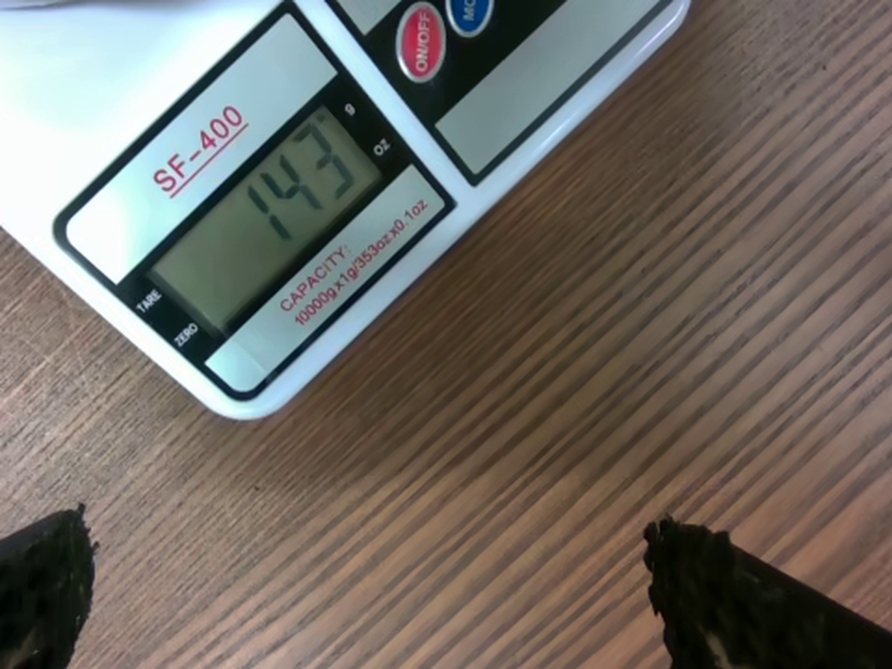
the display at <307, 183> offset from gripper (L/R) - 17 millimeters left
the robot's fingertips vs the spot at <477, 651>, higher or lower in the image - higher
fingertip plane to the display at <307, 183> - 60 millimeters
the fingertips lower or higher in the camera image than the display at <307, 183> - lower
